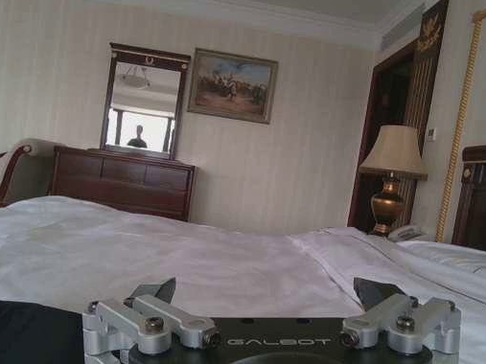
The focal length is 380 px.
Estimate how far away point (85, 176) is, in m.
3.095
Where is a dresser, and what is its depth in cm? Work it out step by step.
Location: (129, 182)
Endpoints: (55, 170), (191, 192)
Size in pixels = √((191 - 55)² + (192 - 170)²) = 138 px
Real size ≈ 113.3 cm
Distance from the camera = focal length × real size / size in pixels = 380 × 113.3 / 138 = 312.0 cm
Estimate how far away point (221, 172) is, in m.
3.673
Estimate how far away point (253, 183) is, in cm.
370.4
